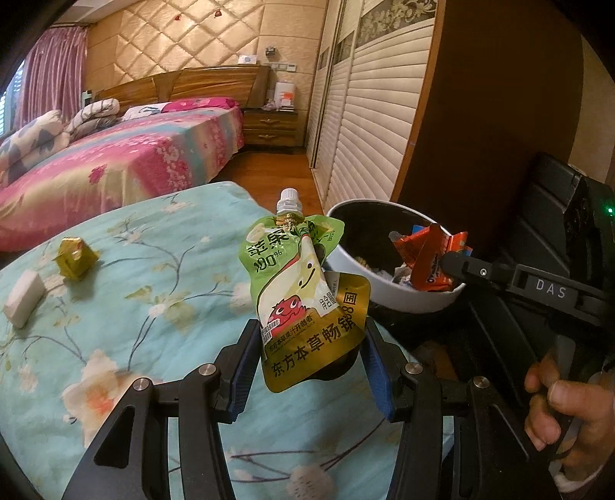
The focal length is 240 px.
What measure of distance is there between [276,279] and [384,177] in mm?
552

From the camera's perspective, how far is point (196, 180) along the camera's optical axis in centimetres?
87.4

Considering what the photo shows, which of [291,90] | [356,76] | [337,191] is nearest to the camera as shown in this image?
[356,76]

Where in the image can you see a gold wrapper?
[75,256]

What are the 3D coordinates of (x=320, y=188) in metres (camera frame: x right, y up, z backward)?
(0.058, 0.445, -1.364)

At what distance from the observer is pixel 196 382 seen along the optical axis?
0.07 metres

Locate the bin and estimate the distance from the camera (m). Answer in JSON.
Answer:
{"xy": [408, 300], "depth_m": 0.201}

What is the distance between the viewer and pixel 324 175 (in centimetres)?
126.0

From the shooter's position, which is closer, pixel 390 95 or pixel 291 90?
pixel 390 95

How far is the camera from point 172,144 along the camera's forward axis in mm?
682

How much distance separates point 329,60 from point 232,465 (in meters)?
1.76

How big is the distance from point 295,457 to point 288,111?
2115 mm

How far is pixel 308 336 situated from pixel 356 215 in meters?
0.25

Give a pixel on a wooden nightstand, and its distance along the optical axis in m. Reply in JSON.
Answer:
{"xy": [271, 129], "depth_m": 1.774}

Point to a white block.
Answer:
[23, 298]

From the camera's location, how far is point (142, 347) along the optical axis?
0.15m

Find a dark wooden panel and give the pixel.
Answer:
(500, 96)

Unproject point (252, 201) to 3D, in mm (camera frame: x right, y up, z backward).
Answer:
(-84, 92, -337)

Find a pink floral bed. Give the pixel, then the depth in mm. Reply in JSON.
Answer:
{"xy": [115, 162], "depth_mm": 447}

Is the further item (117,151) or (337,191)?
(337,191)

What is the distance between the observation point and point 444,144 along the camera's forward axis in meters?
0.36

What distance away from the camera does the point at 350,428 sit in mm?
142

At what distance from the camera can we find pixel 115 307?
0.568 ft
